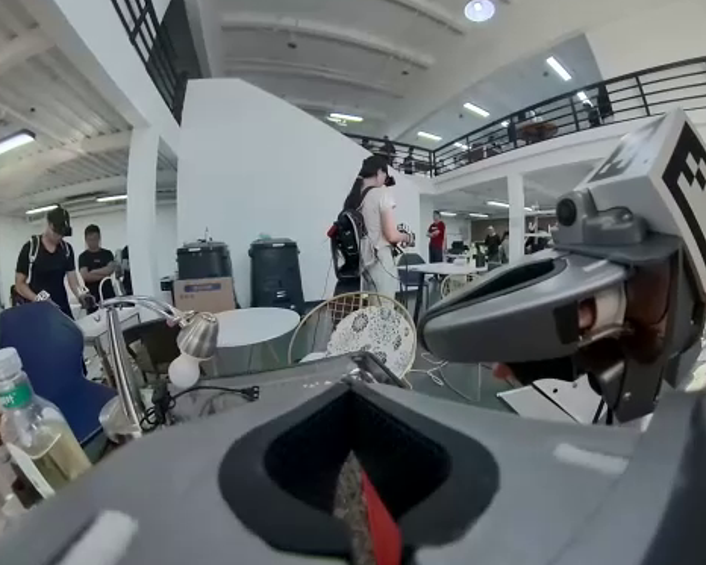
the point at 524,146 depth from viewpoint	3182 millimeters.
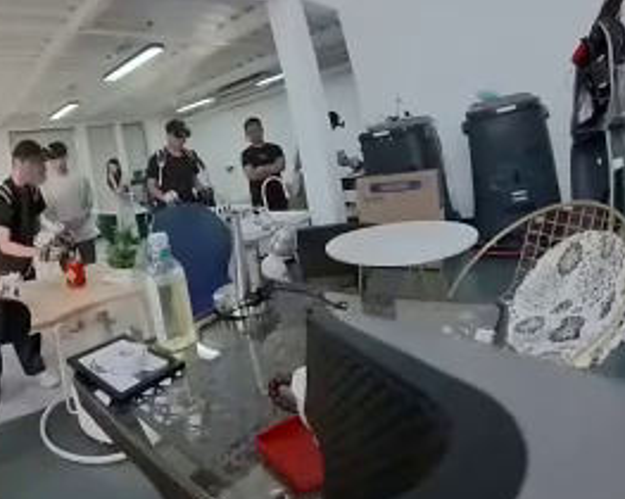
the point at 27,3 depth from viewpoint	1707 millimeters.
